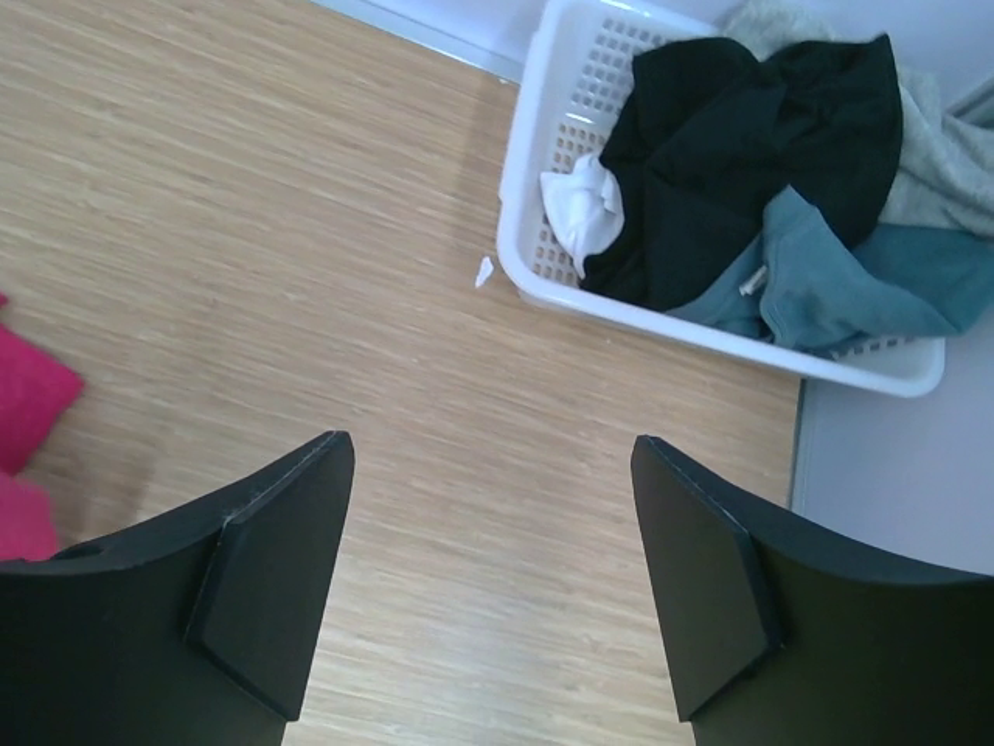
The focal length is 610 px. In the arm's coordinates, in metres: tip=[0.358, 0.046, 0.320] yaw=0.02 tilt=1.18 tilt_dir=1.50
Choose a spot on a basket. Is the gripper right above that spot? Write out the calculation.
Basket: pixel (587, 39)
Where the gripper would land: (401, 520)
Error right in the image ~ 0.123 m
Error up in the image ~ 0.375 m
Image right, in the arm's axes = (cos(yaw), sin(yaw)) = (cos(0.02), sin(0.02)) = (1.000, 0.020)
Image up, in the arm's axes = (-sin(yaw), cos(yaw)) = (-0.020, 1.000)
Move = error right * image right + error up * image up = 0.123 * (1.000, 0.020) + 0.375 * (-0.020, 1.000) = (0.115, 0.377) m
Goal = tip + move = (0.358, 0.046) + (0.115, 0.377) = (0.473, 0.423) m
Distance to move = sqrt(0.115**2 + 0.377**2) = 0.394 m
Lined up (within 0.02 m)? 0.394 >= 0.02, so no
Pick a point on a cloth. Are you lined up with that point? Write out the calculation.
Cloth: pixel (581, 201)
Where the gripper would land: (401, 520)
Error right in the image ~ 0.132 m
Error up in the image ~ 0.258 m
Image right, in the arm's axes = (cos(yaw), sin(yaw)) = (cos(0.02), sin(0.02)) = (1.000, 0.020)
Image up, in the arm's axes = (-sin(yaw), cos(yaw)) = (-0.020, 1.000)
Move = error right * image right + error up * image up = 0.132 * (1.000, 0.020) + 0.258 * (-0.020, 1.000) = (0.127, 0.261) m
Goal = tip + move = (0.358, 0.046) + (0.127, 0.261) = (0.485, 0.307) m
Distance to move = sqrt(0.127**2 + 0.261**2) = 0.290 m
Lined up (within 0.02 m)? 0.290 >= 0.02, so no
